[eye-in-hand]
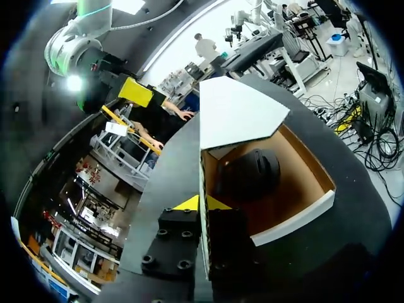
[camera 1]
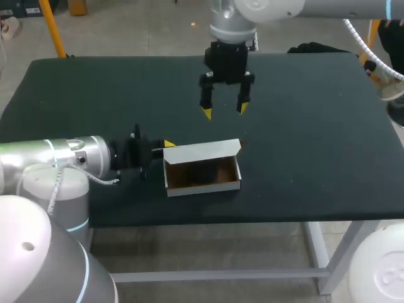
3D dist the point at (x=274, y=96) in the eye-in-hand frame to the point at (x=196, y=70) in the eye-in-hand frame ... 167.6 in
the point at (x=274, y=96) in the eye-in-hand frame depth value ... 10.6 in
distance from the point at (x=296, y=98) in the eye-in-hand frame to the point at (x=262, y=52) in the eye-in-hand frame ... 43.4 in
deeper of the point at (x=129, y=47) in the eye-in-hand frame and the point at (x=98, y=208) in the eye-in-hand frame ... the point at (x=98, y=208) in the eye-in-hand frame
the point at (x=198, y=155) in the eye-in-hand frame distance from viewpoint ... 14.6 in
